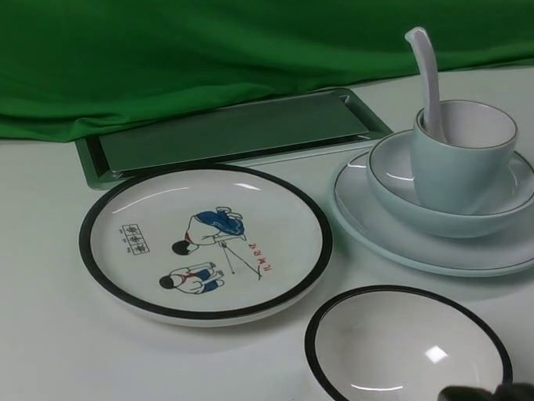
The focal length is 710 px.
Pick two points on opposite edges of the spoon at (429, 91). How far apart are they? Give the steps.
Actual size ≈ 9.0 cm
Edge pixels: (416, 27), (439, 141)
Size in pixels = √((439 - 416)² + (141 - 27)²) = 116 px
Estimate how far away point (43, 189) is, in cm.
64.9
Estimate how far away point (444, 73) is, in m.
0.832
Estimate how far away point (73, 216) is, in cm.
61.5
